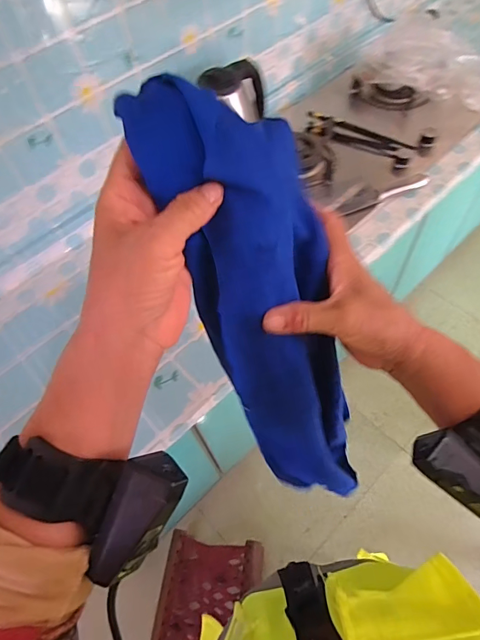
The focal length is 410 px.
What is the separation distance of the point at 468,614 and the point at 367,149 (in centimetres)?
98.9

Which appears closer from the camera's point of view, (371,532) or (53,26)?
(53,26)

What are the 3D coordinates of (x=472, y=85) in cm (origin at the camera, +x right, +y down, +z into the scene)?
(57.4, -57.9, 100.5)

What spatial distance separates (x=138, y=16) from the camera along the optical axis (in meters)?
0.748

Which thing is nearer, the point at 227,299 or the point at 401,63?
the point at 227,299

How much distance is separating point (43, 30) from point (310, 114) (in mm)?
672

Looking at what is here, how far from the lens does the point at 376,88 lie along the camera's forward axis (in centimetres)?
111.2

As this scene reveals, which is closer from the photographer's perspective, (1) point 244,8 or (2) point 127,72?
(2) point 127,72

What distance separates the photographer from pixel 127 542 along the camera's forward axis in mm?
216

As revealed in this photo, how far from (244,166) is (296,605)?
0.304m

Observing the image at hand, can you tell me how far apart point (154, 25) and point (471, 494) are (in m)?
0.905

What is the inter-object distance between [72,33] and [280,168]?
2.088ft

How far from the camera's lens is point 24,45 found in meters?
0.647

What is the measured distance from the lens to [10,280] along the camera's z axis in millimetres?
836

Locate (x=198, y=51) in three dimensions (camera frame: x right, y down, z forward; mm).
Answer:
(-88, -570, 867)

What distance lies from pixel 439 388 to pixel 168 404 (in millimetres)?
510

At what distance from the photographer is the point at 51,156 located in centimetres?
79.8

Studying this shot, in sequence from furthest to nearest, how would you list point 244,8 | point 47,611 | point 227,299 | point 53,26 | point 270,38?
1. point 270,38
2. point 244,8
3. point 53,26
4. point 227,299
5. point 47,611

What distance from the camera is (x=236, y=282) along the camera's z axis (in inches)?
11.01

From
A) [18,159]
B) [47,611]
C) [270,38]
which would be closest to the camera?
[47,611]

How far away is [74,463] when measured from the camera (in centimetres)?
21.6

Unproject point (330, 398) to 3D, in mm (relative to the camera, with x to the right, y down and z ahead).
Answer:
(91, 79, 408)

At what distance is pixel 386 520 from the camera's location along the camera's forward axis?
1.236m
